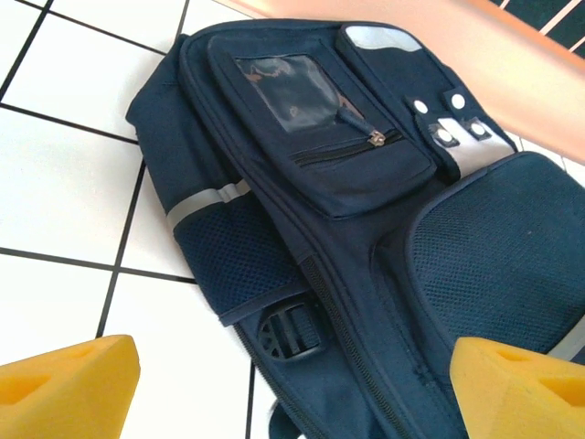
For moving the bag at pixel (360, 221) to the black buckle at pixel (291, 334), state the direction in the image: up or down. down
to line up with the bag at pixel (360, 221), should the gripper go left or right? right
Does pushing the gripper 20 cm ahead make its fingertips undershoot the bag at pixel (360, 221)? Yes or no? no
